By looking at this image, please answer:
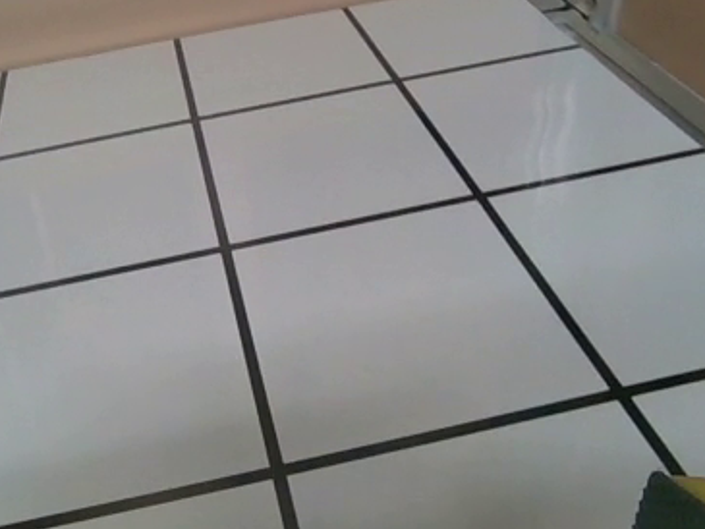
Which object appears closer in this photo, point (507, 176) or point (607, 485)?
point (607, 485)

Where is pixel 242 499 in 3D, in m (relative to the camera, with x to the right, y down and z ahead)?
(-0.030, 0.064, 0.206)

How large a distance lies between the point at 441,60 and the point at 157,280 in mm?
198

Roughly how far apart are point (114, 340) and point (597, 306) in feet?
0.52

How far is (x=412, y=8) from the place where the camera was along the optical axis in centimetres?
43.9

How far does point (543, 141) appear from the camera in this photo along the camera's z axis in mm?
331

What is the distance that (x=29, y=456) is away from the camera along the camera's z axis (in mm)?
216

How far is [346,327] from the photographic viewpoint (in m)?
0.25

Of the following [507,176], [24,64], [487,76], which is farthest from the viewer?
[24,64]

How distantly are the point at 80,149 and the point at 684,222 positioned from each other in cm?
25.4

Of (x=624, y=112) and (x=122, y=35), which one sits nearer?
(x=624, y=112)

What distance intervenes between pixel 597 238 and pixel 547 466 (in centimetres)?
10.1

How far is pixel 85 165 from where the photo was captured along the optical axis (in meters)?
0.33

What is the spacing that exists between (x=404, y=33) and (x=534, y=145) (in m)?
0.12

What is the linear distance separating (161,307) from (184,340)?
0.02 metres

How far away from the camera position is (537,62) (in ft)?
1.26

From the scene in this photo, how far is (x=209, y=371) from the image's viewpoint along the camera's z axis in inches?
9.43

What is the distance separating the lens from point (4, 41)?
17.12 inches

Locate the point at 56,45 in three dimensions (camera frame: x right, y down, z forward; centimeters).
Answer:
(-18.2, -13.5, 44.7)

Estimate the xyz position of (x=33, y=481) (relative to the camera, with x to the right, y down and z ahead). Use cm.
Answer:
(-9.1, 6.2, 20.9)

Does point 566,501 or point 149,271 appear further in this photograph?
point 149,271

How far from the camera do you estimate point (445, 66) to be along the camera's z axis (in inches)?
15.17

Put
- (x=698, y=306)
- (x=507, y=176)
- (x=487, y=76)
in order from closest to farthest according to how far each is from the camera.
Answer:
(x=698, y=306)
(x=507, y=176)
(x=487, y=76)
